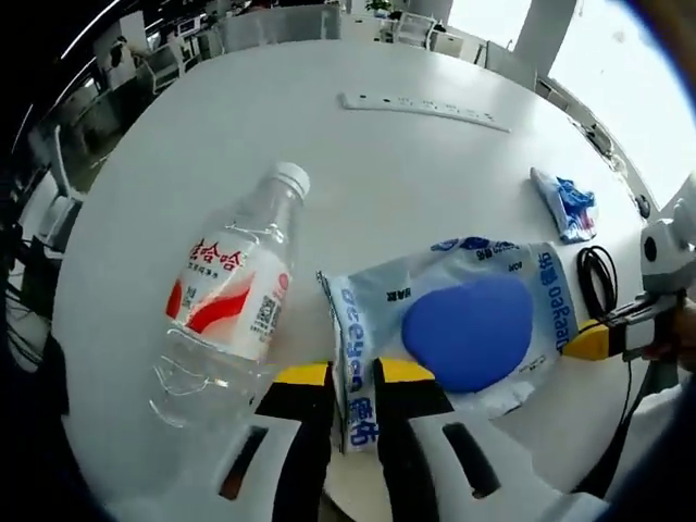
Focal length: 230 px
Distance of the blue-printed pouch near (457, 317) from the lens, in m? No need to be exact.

0.13 meters

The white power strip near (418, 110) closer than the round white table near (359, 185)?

no

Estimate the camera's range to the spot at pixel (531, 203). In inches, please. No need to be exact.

8 inches

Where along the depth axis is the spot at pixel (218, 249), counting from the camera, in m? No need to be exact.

0.09 meters

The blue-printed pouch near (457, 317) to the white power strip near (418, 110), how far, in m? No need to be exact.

0.28 meters

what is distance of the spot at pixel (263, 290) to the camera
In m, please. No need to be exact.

0.09 meters

